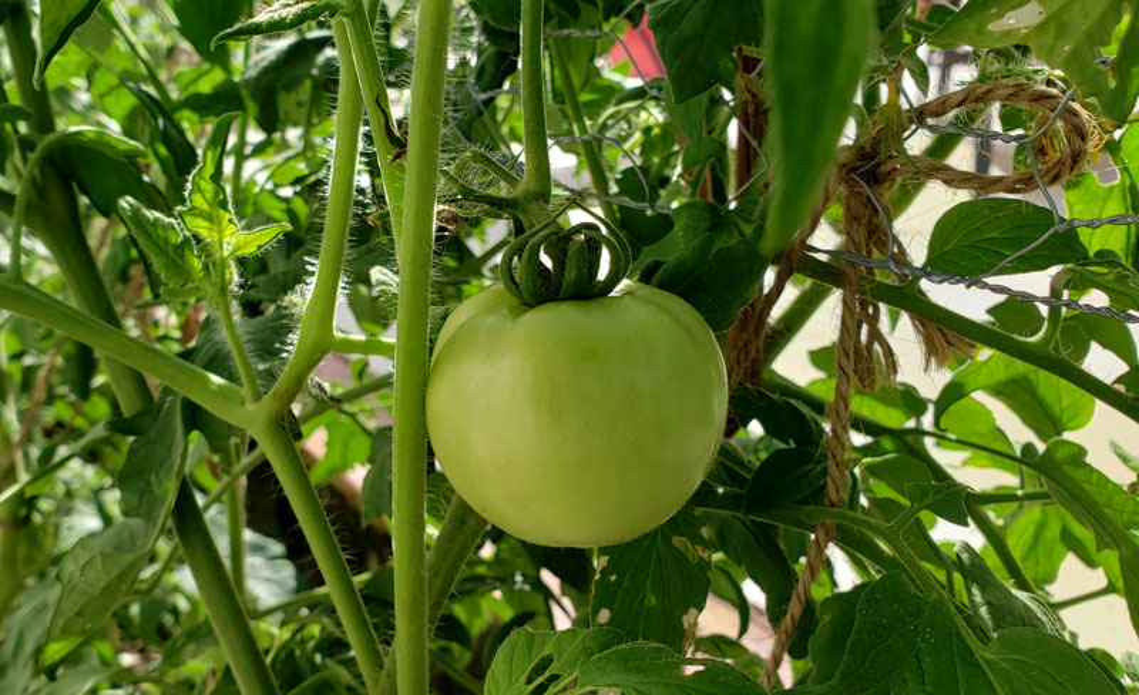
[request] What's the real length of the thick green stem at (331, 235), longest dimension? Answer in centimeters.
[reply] 9.5
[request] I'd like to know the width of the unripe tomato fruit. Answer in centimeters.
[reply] 6.2
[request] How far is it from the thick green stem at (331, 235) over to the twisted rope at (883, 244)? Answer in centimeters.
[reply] 15.6
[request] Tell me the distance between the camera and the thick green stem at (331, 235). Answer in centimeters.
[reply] 29.4
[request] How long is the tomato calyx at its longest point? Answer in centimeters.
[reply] 2.9
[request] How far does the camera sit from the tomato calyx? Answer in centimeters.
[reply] 27.8
